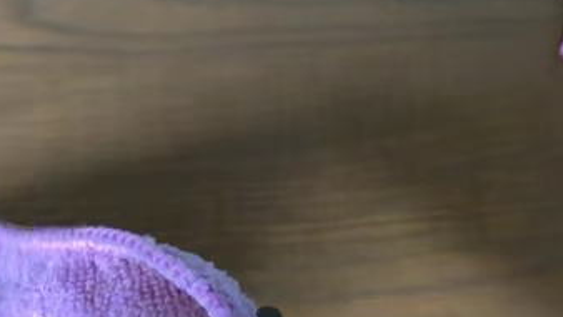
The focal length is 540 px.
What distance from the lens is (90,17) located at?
1.104 ft

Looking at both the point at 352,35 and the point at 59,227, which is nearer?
the point at 59,227

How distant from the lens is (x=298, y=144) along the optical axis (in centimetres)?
30.5

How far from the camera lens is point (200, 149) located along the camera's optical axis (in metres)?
0.30

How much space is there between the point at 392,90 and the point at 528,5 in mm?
100

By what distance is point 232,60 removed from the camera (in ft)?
1.06

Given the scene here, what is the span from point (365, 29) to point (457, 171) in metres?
0.10

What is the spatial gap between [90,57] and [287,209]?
0.15 meters

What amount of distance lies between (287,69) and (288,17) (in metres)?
0.04

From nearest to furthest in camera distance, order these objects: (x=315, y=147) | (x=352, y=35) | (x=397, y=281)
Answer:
(x=397, y=281)
(x=315, y=147)
(x=352, y=35)

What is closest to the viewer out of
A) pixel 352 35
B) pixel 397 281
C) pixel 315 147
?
pixel 397 281

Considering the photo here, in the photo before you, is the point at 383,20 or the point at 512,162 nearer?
the point at 512,162

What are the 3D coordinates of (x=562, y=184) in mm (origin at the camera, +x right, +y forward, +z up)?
(147, 294, -13)

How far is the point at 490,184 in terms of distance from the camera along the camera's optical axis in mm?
295

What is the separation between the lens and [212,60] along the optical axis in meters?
0.32

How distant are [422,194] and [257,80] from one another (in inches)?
4.44

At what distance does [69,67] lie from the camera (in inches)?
12.80

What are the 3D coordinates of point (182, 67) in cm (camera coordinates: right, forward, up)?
(-6.0, 32.3, 5.5)

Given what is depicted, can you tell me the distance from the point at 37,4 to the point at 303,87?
18.4cm

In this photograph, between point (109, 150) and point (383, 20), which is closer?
point (109, 150)

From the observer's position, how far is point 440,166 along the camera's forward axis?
299 millimetres

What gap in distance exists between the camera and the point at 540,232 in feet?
0.94

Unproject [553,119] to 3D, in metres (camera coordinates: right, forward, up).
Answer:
(0.149, 0.307, 0.022)
